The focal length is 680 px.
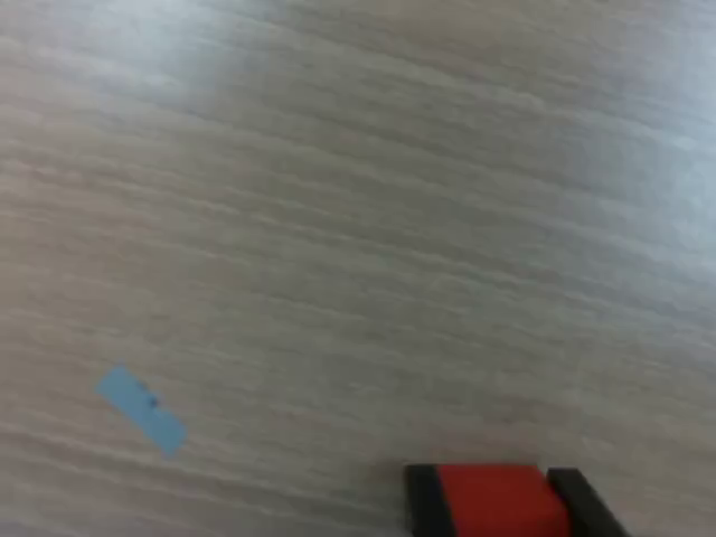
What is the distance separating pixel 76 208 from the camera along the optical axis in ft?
0.51

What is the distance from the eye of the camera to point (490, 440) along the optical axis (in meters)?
0.17

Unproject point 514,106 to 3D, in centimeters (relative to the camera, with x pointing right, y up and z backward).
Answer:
(3.7, 3.8, -16.0)

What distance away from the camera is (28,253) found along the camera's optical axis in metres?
0.15

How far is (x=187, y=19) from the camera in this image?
0.15m

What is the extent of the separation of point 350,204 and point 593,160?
58 mm

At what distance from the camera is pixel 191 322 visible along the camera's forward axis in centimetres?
15.9

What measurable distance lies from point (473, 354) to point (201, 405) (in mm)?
65

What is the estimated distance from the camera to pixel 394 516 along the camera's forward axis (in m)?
0.17

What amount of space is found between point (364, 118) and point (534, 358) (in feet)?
0.23

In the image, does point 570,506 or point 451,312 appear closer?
point 570,506

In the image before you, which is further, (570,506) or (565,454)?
(565,454)

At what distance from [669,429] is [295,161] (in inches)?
4.38

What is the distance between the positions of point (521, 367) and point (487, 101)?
0.209ft

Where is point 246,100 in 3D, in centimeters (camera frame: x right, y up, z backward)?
(-2.5, 3.9, -15.6)

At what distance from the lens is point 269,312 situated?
0.525 feet

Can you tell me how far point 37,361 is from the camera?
6.20 inches

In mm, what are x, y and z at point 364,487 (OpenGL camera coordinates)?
(2, -52, -165)

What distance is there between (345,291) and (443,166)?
3.7cm

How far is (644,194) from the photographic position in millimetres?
164
